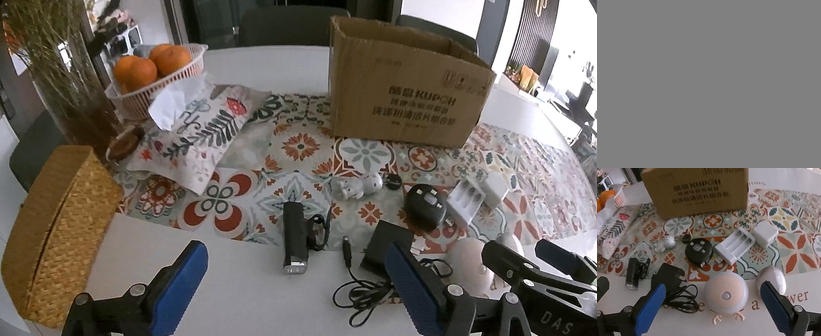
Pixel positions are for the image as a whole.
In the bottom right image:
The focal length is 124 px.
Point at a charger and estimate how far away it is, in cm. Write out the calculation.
Pixel: (735, 247)
Endpoints: (727, 236), (744, 253)
Apparent size = √((744 - 727)² + (253 - 236)²) = 24 px
Actual size ≈ 4.8 cm
Distance from the camera = focal length · actual size / apparent size = 124 · 4.8 / 24 = 24.8 cm
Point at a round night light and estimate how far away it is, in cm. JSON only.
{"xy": [726, 296], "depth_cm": 17.0}
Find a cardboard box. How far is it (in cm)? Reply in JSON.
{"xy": [698, 190], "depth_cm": 25.2}
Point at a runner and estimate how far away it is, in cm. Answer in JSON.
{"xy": [801, 234], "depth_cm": 24.0}
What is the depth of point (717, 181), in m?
0.233
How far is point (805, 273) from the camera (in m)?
0.193
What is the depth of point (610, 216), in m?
0.292
